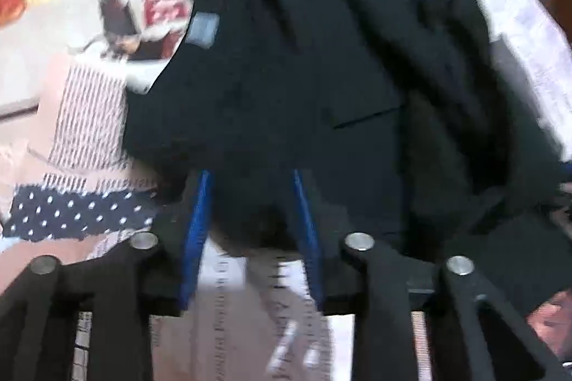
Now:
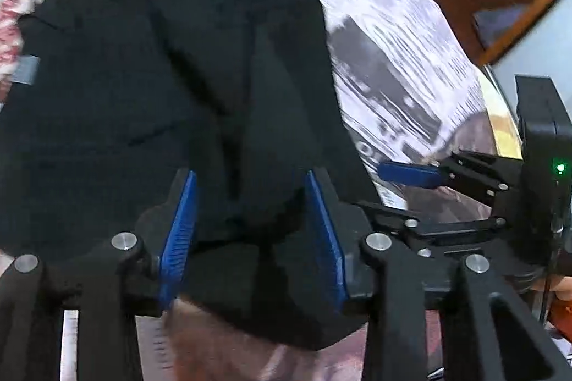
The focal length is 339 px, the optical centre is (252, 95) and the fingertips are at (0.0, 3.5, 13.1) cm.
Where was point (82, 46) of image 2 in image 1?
[267, 15]
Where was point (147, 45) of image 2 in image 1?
[343, 24]
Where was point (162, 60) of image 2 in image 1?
[360, 42]
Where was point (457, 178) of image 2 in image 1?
out of view
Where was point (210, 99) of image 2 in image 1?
[424, 88]
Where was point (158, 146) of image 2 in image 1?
[367, 131]
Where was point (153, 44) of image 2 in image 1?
[350, 25]
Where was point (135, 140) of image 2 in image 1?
[343, 123]
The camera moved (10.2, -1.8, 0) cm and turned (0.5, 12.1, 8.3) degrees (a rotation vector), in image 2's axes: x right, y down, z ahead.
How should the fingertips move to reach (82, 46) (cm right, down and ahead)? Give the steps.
Same point in image 1: (267, 15)
Lens distortion: too large to triangulate
Depth by eye: about 27.4 cm
Right of the camera: about -15.2 cm
Down from the camera: about -4.4 cm
Offset = (right, down, depth) - fingertips = (-15.2, -4.4, 27.4) - (0.0, 3.5, 13.1) = (-15.2, -7.9, 14.3) cm
Between the fingers? no
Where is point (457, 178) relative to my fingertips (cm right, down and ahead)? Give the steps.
Same point in image 1: out of view, so can't triangulate
Depth by eye: about 22.1 cm
Right of the camera: about 15.8 cm
Down from the camera: about 6.5 cm
Offset = (right, down, depth) - fingertips = (15.8, 6.5, 22.1) - (0.0, 3.5, 13.1) = (15.8, 3.0, 9.0) cm
Between the fingers? no
